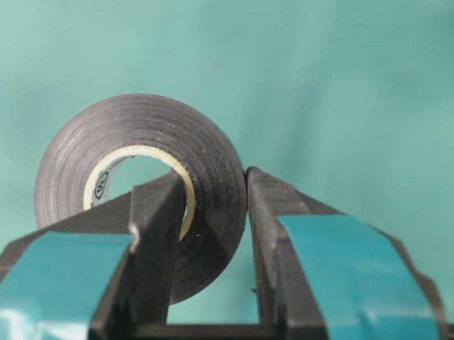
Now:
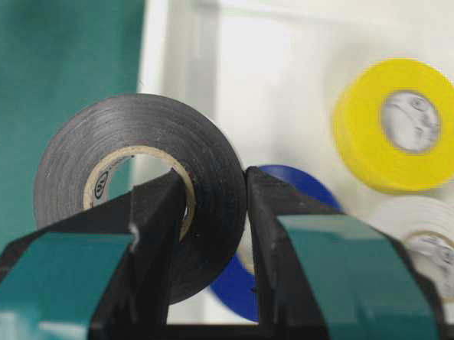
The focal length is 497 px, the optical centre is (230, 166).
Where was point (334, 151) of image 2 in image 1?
out of view
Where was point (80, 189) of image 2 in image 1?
moved
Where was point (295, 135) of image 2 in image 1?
out of view
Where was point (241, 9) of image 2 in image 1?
out of view
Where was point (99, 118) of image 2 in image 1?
moved
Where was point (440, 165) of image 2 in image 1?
out of view
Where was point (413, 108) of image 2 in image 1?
out of view
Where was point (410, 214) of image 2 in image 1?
out of view
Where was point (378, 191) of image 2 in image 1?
out of view
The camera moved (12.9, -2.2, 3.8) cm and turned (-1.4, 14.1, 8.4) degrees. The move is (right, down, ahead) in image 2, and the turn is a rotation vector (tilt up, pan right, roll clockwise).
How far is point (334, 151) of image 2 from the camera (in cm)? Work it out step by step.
Same point in image 1: out of view, so can't triangulate
Depth by eye ~ 27.1 cm
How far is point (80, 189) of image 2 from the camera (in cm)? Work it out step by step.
Same point in image 1: it moved, so can't triangulate
Depth by eye ~ 15.4 cm
